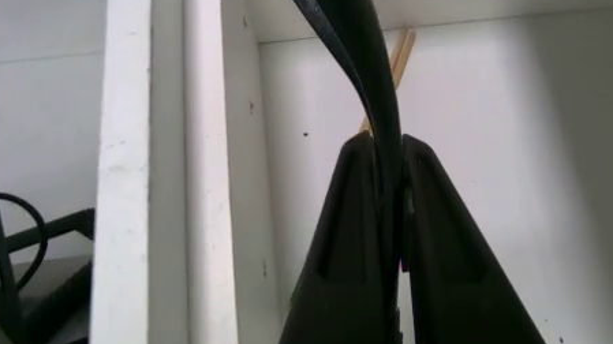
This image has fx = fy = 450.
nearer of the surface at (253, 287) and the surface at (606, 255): the surface at (253, 287)
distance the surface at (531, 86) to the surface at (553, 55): 4cm
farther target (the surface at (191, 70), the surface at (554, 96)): the surface at (554, 96)
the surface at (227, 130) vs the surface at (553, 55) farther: the surface at (553, 55)
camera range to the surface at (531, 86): 33cm
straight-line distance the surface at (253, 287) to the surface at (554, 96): 27cm
